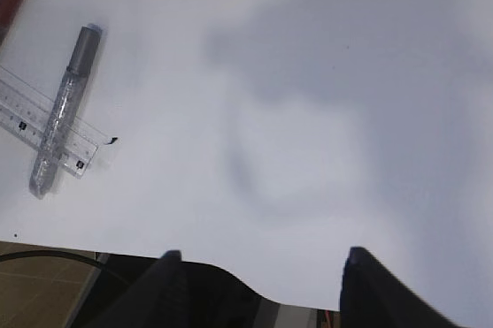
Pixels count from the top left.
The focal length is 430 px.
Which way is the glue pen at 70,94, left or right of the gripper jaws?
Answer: left
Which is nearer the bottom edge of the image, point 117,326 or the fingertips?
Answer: point 117,326
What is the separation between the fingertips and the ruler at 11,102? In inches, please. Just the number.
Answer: 11.0
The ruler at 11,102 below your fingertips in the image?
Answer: no
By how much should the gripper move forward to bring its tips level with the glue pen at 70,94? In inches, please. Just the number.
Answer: 8.1
